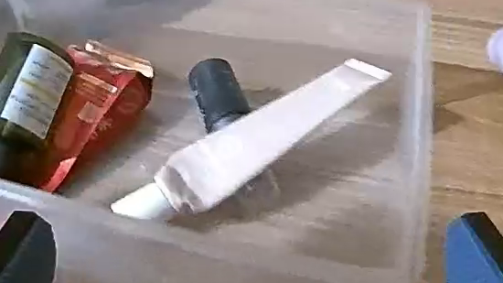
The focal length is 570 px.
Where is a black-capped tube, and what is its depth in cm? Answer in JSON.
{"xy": [216, 89], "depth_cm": 30.0}
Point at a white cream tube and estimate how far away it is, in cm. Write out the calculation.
Position in the image: (265, 138)
Edges: (236, 119), (268, 168)
Apparent span = √((268 - 236)² + (168 - 119)²) = 59 px
Actual span ≈ 2.9 cm
Depth = focal length × actual span / apparent span = 570 × 2.9 / 59 = 28.0 cm
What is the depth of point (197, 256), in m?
0.178
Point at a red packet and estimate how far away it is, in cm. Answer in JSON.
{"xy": [110, 96], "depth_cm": 29.8}
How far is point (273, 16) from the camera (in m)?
0.303
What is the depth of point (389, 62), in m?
0.301
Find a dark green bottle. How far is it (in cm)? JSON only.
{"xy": [23, 93], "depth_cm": 26.6}
